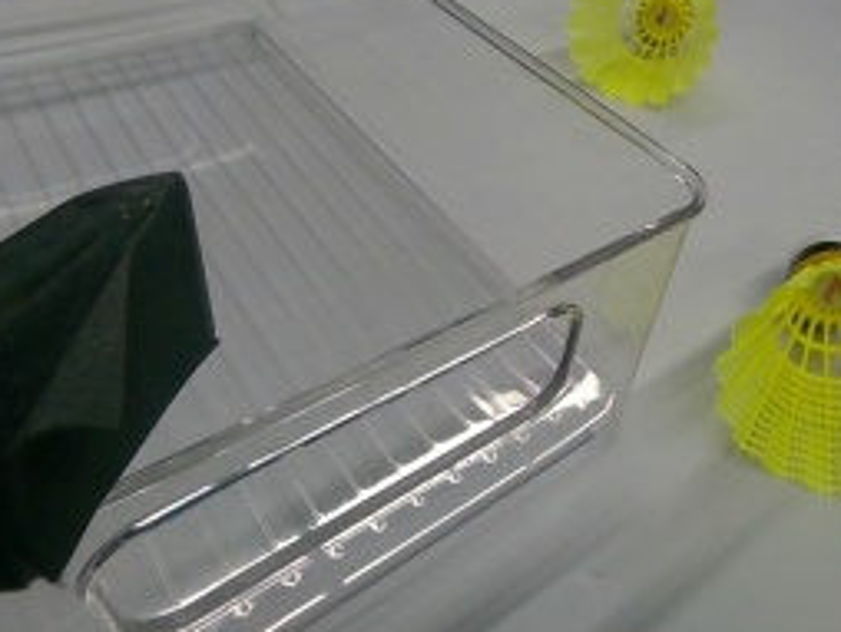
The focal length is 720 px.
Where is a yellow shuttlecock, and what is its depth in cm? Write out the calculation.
Position in the image: (643, 31)
Endpoints: (575, 3), (710, 48)
Span in pixels = √((710 - 575)² + (48 - 3)²) = 142 px
True span ≈ 6.0 cm
Depth = focal length × true span / span in pixels = 720 × 6.0 / 142 = 30.4 cm
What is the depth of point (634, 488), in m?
0.179
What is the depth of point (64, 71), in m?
0.283
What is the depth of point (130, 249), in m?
0.071
